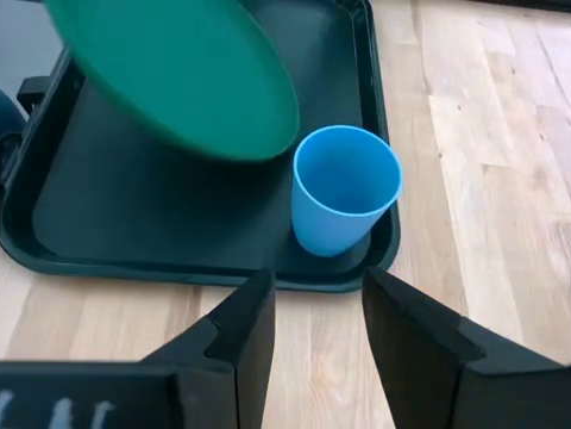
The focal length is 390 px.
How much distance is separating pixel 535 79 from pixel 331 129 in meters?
0.367

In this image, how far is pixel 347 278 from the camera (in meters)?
0.331

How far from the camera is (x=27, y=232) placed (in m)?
0.330

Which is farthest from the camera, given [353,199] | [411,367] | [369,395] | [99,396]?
[353,199]

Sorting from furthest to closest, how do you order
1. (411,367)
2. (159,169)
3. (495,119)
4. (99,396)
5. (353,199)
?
(495,119)
(159,169)
(353,199)
(411,367)
(99,396)

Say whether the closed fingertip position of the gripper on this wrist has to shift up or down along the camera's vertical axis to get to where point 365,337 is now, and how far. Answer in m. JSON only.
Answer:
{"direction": "down", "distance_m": 0.083}

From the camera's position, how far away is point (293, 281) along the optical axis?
0.319m

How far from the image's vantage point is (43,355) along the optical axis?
289 millimetres

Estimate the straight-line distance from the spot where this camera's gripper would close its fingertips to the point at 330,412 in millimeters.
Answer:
225

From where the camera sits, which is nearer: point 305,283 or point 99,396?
point 99,396

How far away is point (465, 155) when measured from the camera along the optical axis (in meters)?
0.423

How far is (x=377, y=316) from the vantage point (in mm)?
92

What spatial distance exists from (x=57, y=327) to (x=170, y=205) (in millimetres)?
136

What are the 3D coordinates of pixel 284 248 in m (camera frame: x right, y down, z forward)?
(-0.001, 0.031, 0.349)

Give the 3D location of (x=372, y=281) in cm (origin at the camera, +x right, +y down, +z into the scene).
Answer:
(2.1, 1.6, 9.5)

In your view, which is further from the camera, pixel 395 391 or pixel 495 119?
pixel 495 119

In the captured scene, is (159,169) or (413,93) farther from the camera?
(413,93)

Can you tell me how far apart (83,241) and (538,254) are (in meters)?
0.425

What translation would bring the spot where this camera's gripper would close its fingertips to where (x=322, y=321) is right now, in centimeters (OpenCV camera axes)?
(2.2, 7.0, 21.3)

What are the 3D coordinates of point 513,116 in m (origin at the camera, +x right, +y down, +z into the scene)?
(0.271, -0.117, 0.458)

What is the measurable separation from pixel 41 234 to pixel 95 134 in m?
0.118

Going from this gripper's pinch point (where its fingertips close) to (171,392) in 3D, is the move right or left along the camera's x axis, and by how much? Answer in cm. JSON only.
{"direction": "left", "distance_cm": 1.9}

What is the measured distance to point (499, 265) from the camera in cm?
36.3

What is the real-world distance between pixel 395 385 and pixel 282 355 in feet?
0.781

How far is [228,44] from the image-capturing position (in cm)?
37.1

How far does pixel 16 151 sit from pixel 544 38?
66.6 centimetres

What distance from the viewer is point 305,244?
34.2 centimetres
